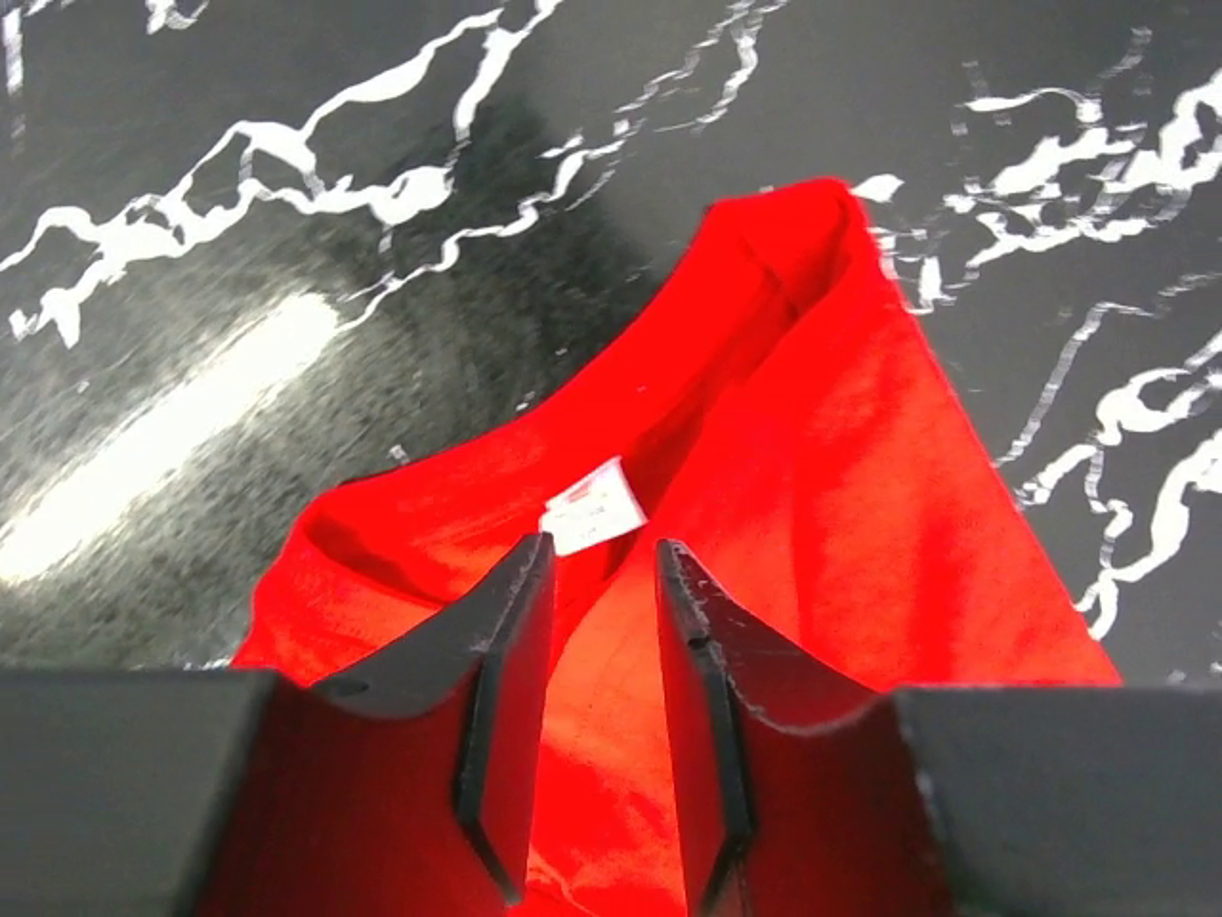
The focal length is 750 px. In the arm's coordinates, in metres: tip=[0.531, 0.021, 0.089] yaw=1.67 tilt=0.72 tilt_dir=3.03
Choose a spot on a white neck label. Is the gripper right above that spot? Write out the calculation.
White neck label: pixel (587, 512)
Going straight down, the gripper lands at: (565, 497)
Offset right in the image ≈ 0.006 m
Offset up in the image ≈ -0.005 m
Image right, in the arm's axes = (cos(yaw), sin(yaw)) = (cos(1.67), sin(1.67)) = (-0.099, 0.995)
Image up, in the arm's axes = (-sin(yaw), cos(yaw)) = (-0.995, -0.099)
Move = offset right * image right + offset up * image up = 0.006 * (-0.099, 0.995) + (-0.005) * (-0.995, -0.099) = (0.004, 0.006) m
Target = tip + move = (0.531, 0.021) + (0.004, 0.006) = (0.535, 0.027) m
Distance to move = sqrt(0.004^2 + 0.006^2) = 0.007 m
Lined up (within 0.02 m)? 0.007 < 0.02, so yes
